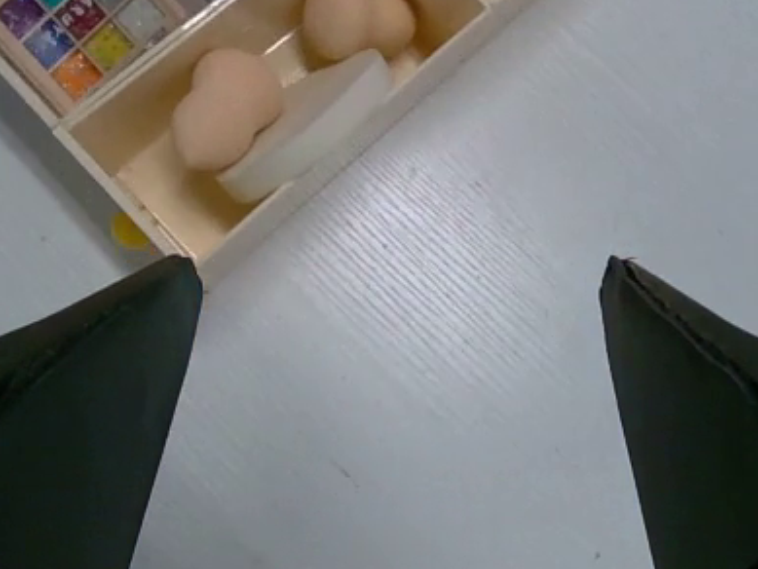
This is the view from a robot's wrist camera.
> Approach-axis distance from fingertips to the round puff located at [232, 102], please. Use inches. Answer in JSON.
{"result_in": 5.6}
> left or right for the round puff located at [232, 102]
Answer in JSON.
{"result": "left"}
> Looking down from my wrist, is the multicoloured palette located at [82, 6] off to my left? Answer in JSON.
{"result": true}
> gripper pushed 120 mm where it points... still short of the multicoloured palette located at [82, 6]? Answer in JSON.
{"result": true}
